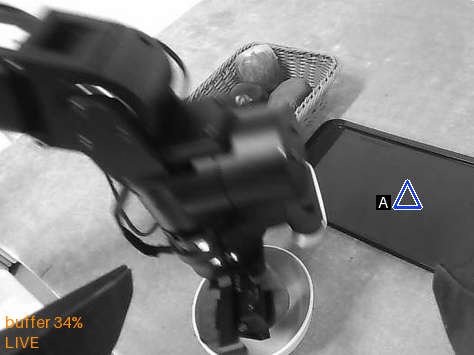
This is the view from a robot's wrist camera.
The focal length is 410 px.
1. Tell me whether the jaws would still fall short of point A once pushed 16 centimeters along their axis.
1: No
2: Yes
2
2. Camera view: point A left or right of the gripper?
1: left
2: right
2
